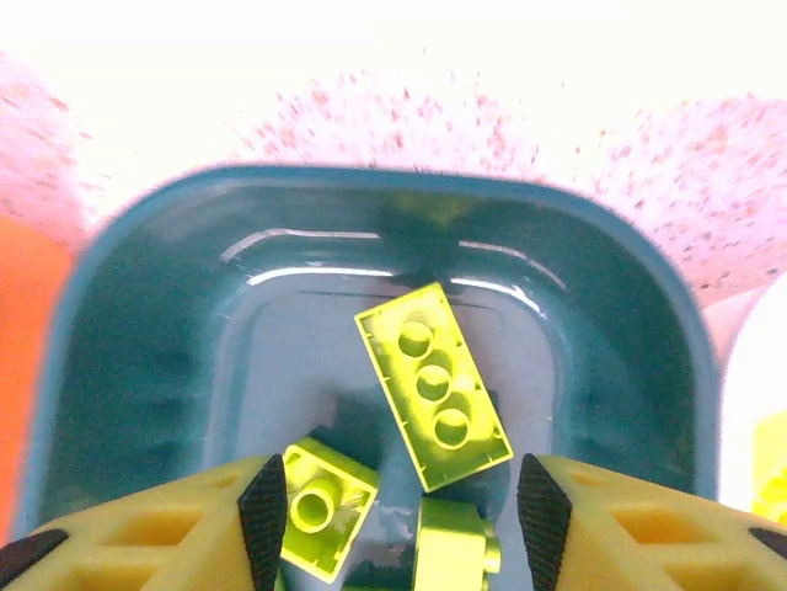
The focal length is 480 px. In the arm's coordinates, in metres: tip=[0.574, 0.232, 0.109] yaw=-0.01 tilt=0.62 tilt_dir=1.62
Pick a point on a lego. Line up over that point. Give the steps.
Lego: pixel (427, 372)
Going straight down, the gripper lands at: (411, 435)
Offset right in the picture ≈ 0.006 m
Offset up in the picture ≈ 0.021 m
Picture right, in the arm's axes = (cos(yaw), sin(yaw)) = (cos(-0.01), sin(-0.01)) = (1.000, -0.010)
Picture up, in the arm's axes = (-sin(yaw), cos(yaw)) = (0.010, 1.000)
Move = offset right × picture right + offset up × picture up = 0.006 × (1.000, -0.010) + 0.021 × (0.010, 1.000) = (0.006, 0.021) m
Target = tip + move = (0.574, 0.232) + (0.006, 0.021) = (0.580, 0.253) m
Distance to move = √(0.006² + 0.021²) = 0.022 m
Already lined up (within 0.02 m)? 0.022 ≥ 0.02, so no
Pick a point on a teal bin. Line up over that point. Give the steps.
Teal bin: pixel (205, 345)
Going straight down, the gripper lands at: (411, 435)
Offset right in the picture ≈ -0.077 m
Offset up in the picture ≈ 0.031 m
Picture right, in the arm's axes = (cos(yaw), sin(yaw)) = (cos(-0.01), sin(-0.01)) = (1.000, -0.010)
Picture up, in the arm's axes = (-sin(yaw), cos(yaw)) = (0.010, 1.000)
Move = offset right × picture right + offset up × picture up = -0.077 × (1.000, -0.010) + 0.031 × (0.010, 1.000) = (-0.077, 0.032) m
Target = tip + move = (0.574, 0.232) + (-0.077, 0.032) = (0.497, 0.264) m
Distance to move = √((-0.077)² + 0.032²) = 0.083 m
Already lined up (within 0.02 m)? 0.083 ≥ 0.02, so no
